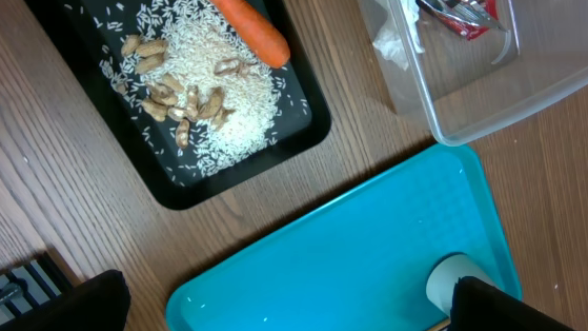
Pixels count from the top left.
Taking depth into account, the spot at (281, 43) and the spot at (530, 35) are twenty-eight centimetres apart.
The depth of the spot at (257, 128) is thirty-five centimetres.
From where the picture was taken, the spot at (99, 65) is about thirty-one centimetres away.
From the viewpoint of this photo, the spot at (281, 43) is thirty-two centimetres away.
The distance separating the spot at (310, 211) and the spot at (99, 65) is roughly twenty-six centimetres.
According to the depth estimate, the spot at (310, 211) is forty centimetres from the camera.
